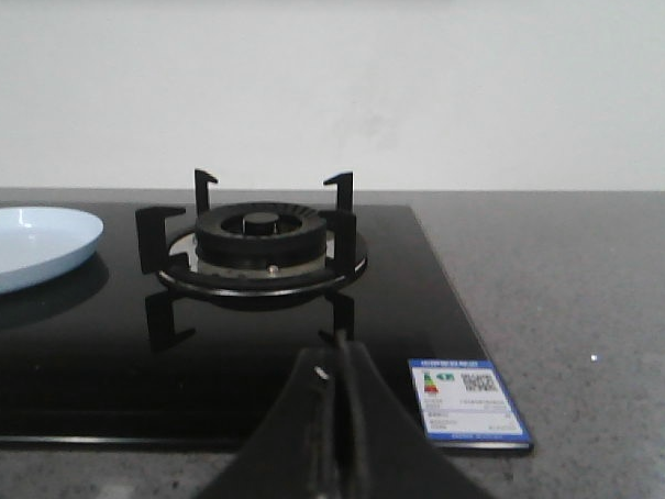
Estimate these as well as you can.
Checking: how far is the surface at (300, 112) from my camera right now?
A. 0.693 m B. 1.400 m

A

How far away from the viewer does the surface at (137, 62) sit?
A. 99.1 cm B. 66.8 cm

B

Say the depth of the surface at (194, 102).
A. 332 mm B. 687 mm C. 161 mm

B

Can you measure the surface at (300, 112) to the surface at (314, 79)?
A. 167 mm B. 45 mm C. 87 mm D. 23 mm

B

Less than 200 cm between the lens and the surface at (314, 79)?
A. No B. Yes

B

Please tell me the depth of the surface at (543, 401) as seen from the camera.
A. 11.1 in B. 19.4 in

A

